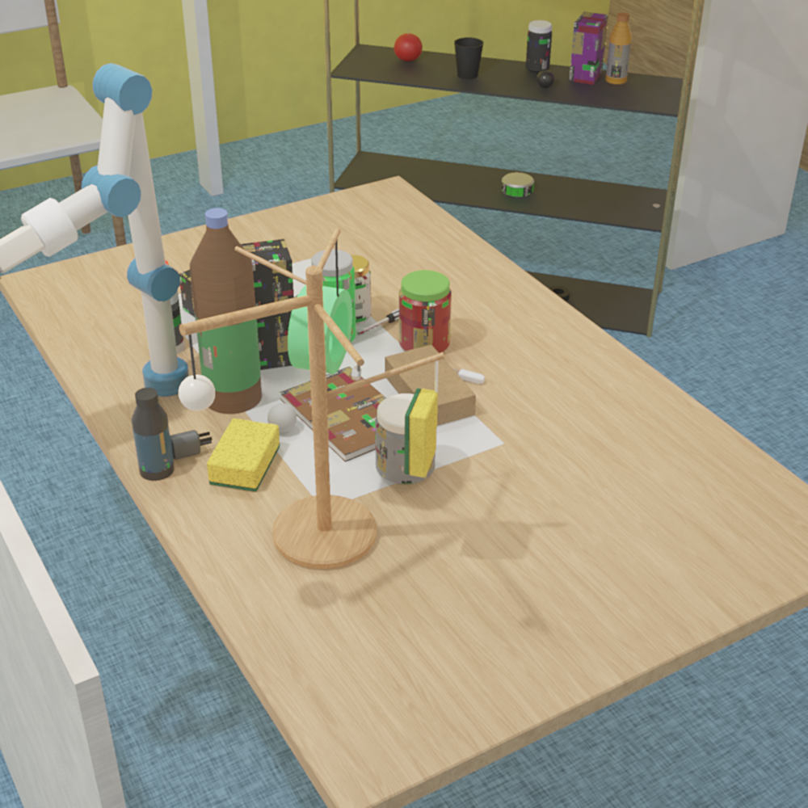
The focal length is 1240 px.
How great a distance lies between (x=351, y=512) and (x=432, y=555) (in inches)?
4.99

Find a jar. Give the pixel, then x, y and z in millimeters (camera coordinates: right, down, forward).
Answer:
[424,310], at (32, -145, 1928)

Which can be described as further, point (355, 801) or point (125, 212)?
point (125, 212)

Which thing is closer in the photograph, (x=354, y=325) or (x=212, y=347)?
(x=212, y=347)

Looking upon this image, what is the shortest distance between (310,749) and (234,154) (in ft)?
10.350

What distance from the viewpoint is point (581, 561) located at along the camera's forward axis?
1604mm

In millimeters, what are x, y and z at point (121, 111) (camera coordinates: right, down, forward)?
(-366, -380, 1612)

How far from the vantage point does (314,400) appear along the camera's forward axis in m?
1.504

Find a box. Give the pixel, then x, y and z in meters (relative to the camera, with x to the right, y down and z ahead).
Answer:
[449,384], at (0.068, -0.030, 1.857)

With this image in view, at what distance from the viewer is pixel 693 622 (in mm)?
1517

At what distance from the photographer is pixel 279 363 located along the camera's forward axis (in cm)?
195.3

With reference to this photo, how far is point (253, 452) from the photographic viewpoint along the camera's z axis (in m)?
1.720

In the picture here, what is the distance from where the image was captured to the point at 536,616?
1.523 meters

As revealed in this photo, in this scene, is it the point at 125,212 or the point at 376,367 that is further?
the point at 376,367

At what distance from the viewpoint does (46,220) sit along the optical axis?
1573 millimetres

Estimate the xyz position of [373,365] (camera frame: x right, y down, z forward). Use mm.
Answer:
(-48, -61, 1964)

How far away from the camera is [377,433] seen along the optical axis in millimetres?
1697

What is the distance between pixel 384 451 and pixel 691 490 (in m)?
0.428

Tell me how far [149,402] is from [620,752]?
1102 mm
